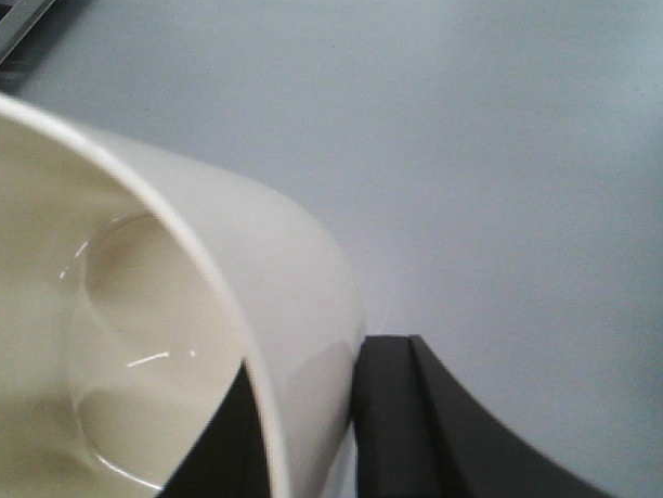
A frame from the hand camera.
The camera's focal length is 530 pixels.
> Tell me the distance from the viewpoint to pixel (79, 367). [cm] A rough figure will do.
16 centimetres
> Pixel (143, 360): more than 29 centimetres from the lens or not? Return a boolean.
false
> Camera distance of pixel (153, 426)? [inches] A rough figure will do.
6 inches
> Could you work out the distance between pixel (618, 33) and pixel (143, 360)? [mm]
1916 millimetres
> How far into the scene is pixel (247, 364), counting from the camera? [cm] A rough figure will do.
8 centimetres
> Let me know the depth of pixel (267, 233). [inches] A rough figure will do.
4 inches
